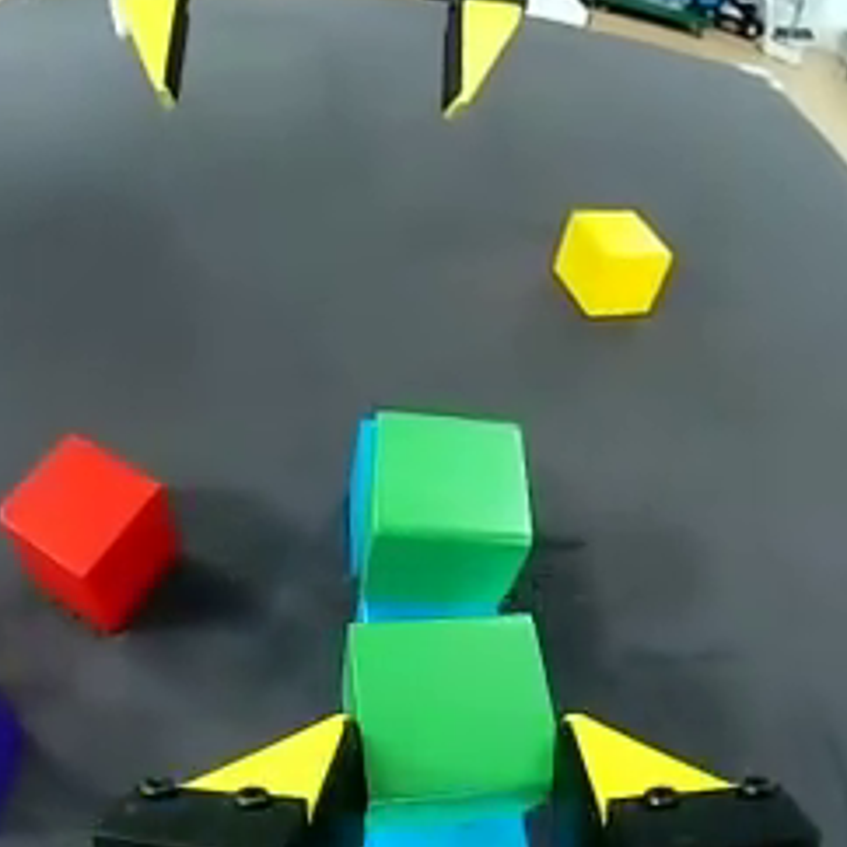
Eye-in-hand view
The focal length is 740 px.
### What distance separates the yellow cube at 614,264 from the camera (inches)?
10.3 in

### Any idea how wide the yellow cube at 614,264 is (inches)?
1.7 in

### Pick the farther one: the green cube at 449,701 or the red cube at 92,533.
The red cube

